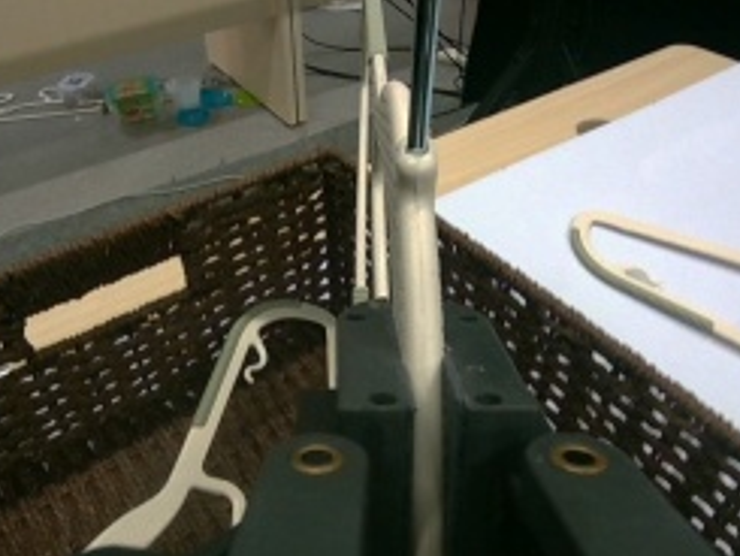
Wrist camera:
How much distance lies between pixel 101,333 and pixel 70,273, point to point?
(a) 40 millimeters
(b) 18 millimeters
(a) 40 millimeters

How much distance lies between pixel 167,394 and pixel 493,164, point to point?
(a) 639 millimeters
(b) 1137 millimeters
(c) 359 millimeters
(c) 359 millimeters

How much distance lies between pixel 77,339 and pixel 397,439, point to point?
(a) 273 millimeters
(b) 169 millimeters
(a) 273 millimeters

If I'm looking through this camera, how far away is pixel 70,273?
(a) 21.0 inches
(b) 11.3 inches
(b) 11.3 inches

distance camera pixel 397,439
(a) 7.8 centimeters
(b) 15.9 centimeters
(a) 7.8 centimeters

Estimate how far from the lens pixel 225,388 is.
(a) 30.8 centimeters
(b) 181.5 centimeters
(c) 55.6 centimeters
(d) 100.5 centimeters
(a) 30.8 centimeters

